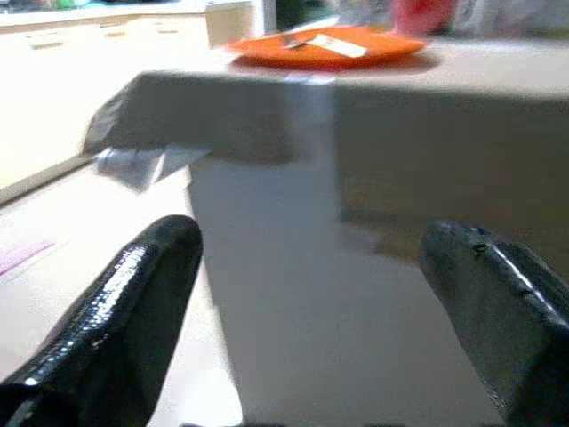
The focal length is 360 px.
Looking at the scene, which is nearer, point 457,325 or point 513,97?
point 457,325

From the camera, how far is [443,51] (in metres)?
0.389

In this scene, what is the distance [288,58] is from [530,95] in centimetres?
20.0

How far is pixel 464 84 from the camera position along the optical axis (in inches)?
10.32

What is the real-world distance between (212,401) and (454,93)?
33.15 inches

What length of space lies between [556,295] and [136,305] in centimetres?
7.5

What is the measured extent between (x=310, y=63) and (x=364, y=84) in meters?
0.067

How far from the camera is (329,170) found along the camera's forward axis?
0.349 m

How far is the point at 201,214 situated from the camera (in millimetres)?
484

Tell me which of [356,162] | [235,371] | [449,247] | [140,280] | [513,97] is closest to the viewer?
[140,280]

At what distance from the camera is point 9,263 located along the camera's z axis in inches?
49.74

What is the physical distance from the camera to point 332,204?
1.224 feet

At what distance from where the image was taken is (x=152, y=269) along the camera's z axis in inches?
2.75

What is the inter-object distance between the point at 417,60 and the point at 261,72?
0.495 ft

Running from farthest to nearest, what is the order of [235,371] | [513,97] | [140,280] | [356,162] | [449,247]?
[235,371] > [356,162] > [513,97] > [449,247] > [140,280]

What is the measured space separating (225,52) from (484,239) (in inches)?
16.40

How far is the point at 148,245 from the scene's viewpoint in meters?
0.076

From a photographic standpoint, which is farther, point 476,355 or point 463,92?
point 463,92

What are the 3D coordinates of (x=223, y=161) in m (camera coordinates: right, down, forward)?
(-0.069, -0.054, 0.403)

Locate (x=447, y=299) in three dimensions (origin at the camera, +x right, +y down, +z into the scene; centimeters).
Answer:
(4.1, 2.3, 9.0)

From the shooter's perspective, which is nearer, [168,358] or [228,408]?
[168,358]

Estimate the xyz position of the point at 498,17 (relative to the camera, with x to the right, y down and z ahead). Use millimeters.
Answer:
(296, -266, 492)

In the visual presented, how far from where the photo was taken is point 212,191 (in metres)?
0.446
